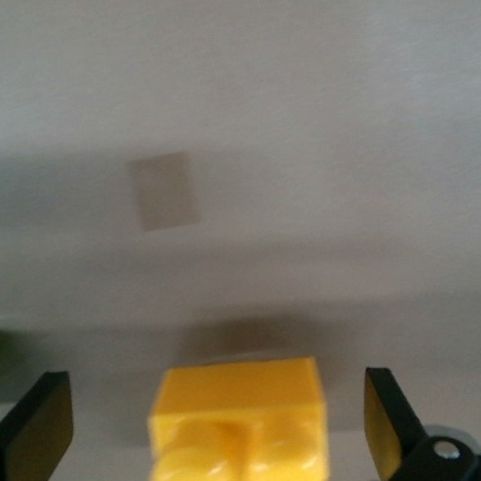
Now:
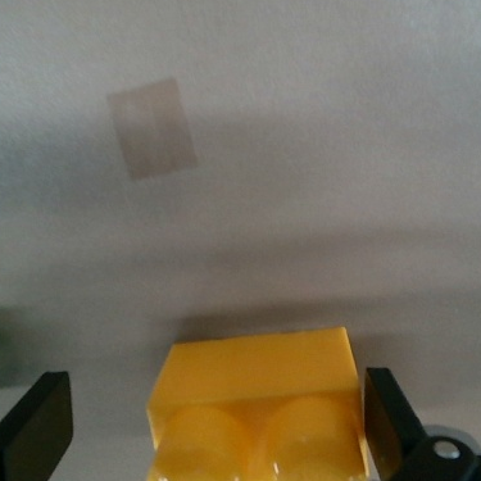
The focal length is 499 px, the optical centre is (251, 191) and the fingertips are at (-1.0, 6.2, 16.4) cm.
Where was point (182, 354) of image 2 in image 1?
[178, 377]
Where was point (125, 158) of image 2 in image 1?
[139, 212]
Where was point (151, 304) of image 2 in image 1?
[155, 326]
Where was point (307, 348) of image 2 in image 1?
[280, 374]
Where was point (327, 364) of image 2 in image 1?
[296, 388]
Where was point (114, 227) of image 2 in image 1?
[125, 266]
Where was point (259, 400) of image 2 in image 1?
[241, 416]
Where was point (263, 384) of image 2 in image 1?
[245, 403]
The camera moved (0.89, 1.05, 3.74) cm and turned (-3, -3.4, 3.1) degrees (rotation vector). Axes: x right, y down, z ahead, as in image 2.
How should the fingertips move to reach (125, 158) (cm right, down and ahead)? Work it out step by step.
In image 1: (139, 212)
Lens distortion: small
With the camera's turn undone = (139, 212) rotated by (3, 3.4, -3.1) degrees = (170, 191)
Disparity in x = 170 − 125 = 45 px
Pixels from centre = 170 − 251 = -81 px
Depth = (focal length × move right − pixels from centre × move ahead) ÷ disparity = (499 × 0.89 − (-81) × 3.74) ÷ 45 = (444.11 − (-302.94)) ÷ 45 = 747.05 ÷ 45 = 16.6 cm
Right of the camera = (x − centre x) × depth ÷ focal length = (125 − 251) × 16.6 ÷ 499 = -4.2 cm
Down from the camera = (y − centre y) × depth ÷ focal length = (158 − 191) × 16.6 ÷ 499 = -1.1 cm
From the fingertips = (right, down, depth) − fingertips = (-4.2, -1.1, 16.6) − (-1.0, 6.2, 16.4) = (-3.2, -7.3, 0.2) cm
Between the fingers? no
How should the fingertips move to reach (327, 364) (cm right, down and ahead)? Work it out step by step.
In image 1: (296, 388)
Lens distortion: small
With the camera's turn undone = (296, 388) rotated by (3, 3.4, -3.1) degrees = (335, 356)
Disparity in x = 335 − 327 = 8 px, too small to triangulate
Estimated depth ≈ 15.3 cm
Right of the camera = (x − centre x) × depth ÷ focal length = (327 − 251) × 15.3 ÷ 499 = 2.3 cm
Down from the camera = (y − centre y) × depth ÷ focal length = (364 − 191) × 15.3 ÷ 499 = 5.3 cm
From the fingertips = (right, down, depth) − fingertips = (2.3, 5.3, 15.3) − (-1.0, 6.2, 16.4) = (3.3, -0.9, -1.1) cm
Between the fingers? maybe
